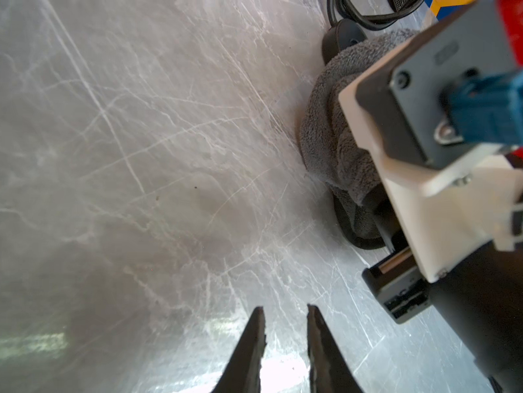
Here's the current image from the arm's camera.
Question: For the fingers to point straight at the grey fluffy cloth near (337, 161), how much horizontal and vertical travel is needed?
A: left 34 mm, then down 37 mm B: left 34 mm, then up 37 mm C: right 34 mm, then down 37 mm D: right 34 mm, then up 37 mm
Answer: D

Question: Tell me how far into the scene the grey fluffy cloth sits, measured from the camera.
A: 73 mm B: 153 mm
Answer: B

